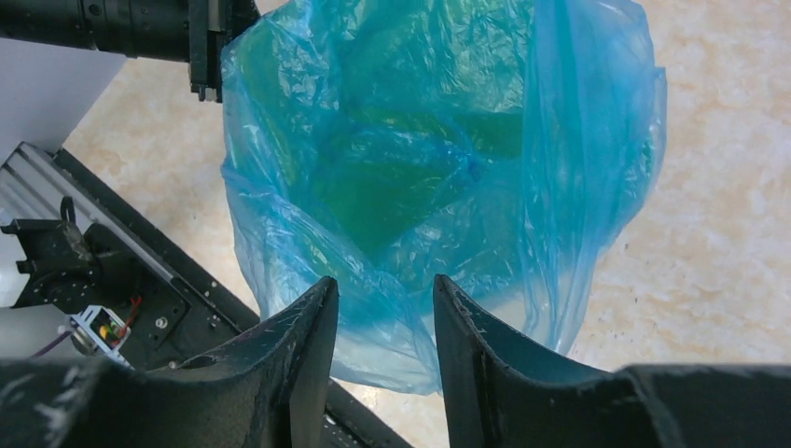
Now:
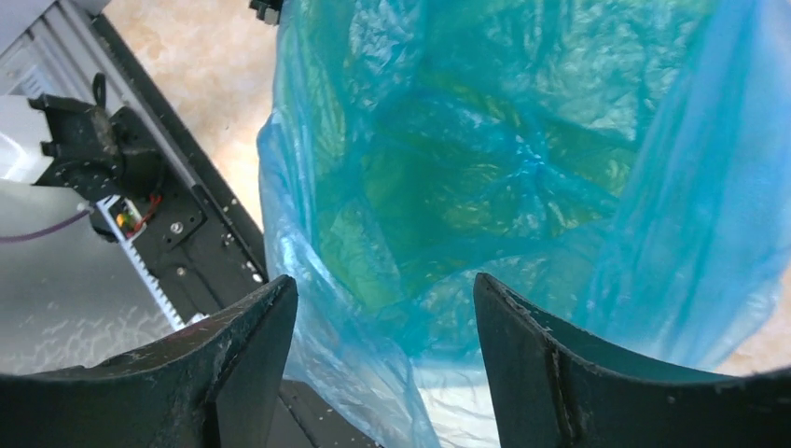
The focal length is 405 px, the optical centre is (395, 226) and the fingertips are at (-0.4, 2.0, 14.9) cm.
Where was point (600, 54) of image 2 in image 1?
[482, 52]
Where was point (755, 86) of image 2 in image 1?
[578, 28]
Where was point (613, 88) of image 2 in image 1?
[502, 75]
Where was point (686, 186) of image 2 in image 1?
[559, 109]
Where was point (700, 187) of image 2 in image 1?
[568, 109]
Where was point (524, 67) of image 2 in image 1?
[430, 81]
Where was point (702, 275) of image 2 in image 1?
[591, 177]
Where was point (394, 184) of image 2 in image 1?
[351, 205]
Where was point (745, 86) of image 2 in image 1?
[571, 29]
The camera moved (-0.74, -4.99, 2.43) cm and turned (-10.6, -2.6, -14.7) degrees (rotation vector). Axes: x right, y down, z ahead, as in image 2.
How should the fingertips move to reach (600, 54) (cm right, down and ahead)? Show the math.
Match in image 1: (482, 52)
Lens distortion: small
Without the rotation = (482, 52) rotated by (10.6, 2.6, 14.7) degrees = (568, -13)
Disparity in y = -13 - 54 = -67 px
Pixels from centre = -13 - 226 = -239 px
Depth = (focal length * move down - pixels from centre * move ahead) / disparity = (405 * (-4.99) - (-239) * 2.43) / (-67) = (-2020.95 - (-580.77)) / (-67) = -1440.18 / (-67) = 21.5 cm
Right of the camera ≈ 11.0 cm
Down from the camera ≈ -9.3 cm
Offset = (right, down, depth) - fingertips = (11.0, -9.3, 21.5) - (-0.4, 2.0, 14.9) = (11.4, -11.3, 6.6) cm
Is that point where the fingertips would close? no
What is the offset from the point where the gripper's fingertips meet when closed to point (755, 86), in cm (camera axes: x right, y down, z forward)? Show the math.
Match in image 1: (578, 28)
Lens distortion: small
Without the rotation = (578, 28) rotated by (10.6, 2.6, 14.7) degrees = (683, -15)
Disparity in y = -15 - 86 = -101 px
Pixels from centre = -15 - 226 = -241 px
Depth = (focal length * move down - pixels from centre * move ahead) / disparity = (405 * (-4.99) - (-241) * 2.43) / (-101) = (-2020.95 - (-585.63)) / (-101) = -1435.32 / (-101) = 14.2 cm
Right of the camera ≈ 12.8 cm
Down from the camera ≈ -5.0 cm
Offset = (right, down, depth) - fingertips = (12.8, -5.0, 14.2) - (-0.4, 2.0, 14.9) = (13.2, -7.0, -0.7) cm
Is that point where the fingertips would close? no
